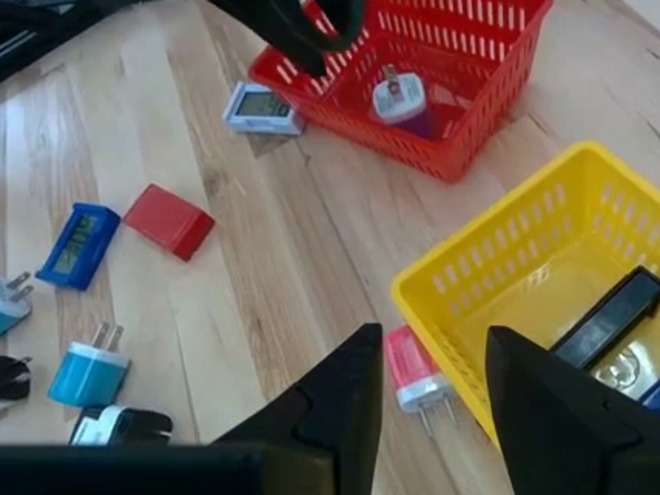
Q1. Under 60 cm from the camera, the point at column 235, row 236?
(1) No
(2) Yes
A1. 2

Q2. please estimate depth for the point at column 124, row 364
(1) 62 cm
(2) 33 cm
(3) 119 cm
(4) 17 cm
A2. 2

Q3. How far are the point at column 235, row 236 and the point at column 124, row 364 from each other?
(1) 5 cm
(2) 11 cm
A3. 2

